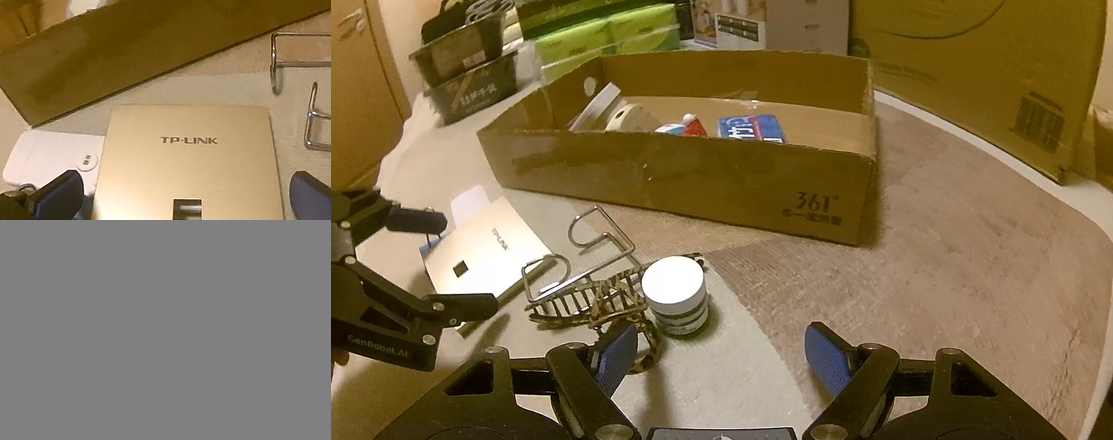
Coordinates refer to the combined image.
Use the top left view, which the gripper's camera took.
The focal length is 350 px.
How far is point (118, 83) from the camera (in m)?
0.23
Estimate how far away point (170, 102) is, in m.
0.22
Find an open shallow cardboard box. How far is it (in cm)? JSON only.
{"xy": [197, 18], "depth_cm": 21.4}
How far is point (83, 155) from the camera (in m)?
0.18
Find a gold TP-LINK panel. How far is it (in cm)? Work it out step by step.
Position in the image: (187, 168)
Edges: (97, 185), (279, 185)
Apparent size = 279 - 97 = 182 px
Real size ≈ 8.5 cm
Depth = focal length · real size / apparent size = 350 · 8.5 / 182 = 16.3 cm
